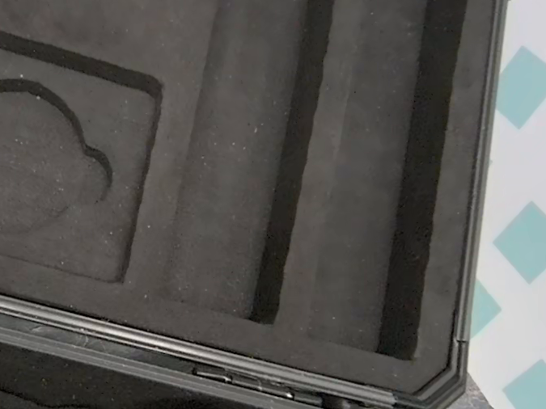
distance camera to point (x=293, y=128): 0.22 metres.
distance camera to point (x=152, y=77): 0.19 metres.
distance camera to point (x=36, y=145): 0.18 metres.
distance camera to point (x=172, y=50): 0.19 metres.
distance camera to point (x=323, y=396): 0.19 metres.
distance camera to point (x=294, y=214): 0.20 metres.
